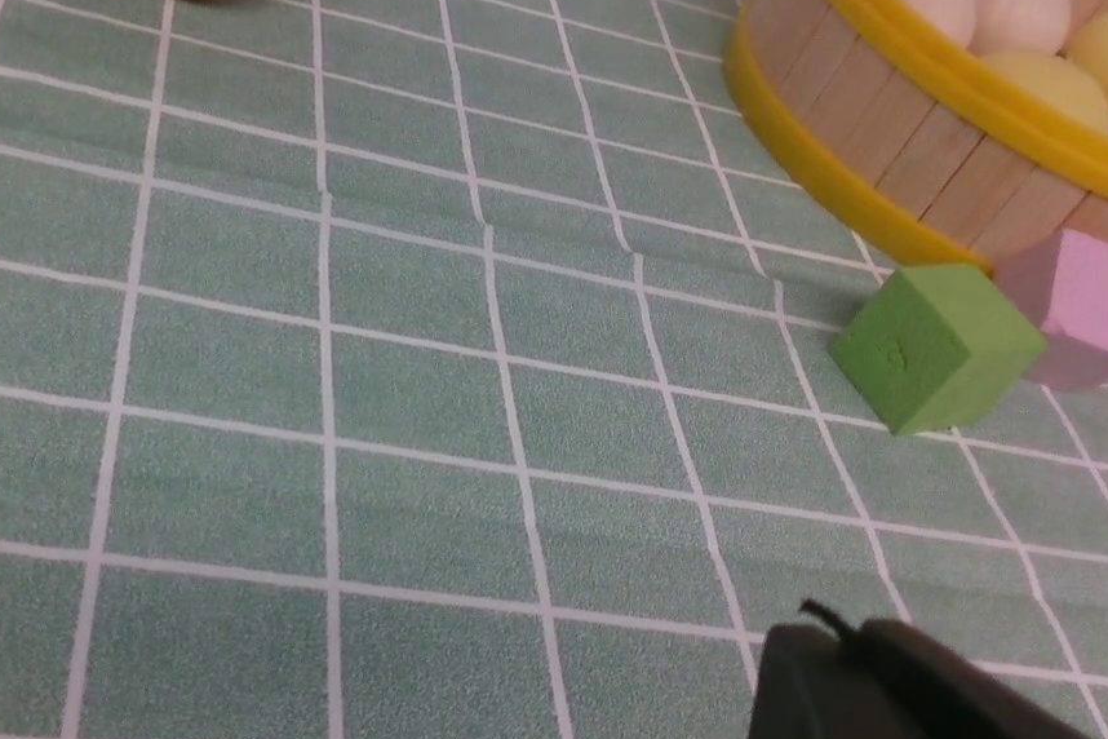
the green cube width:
0.049 m
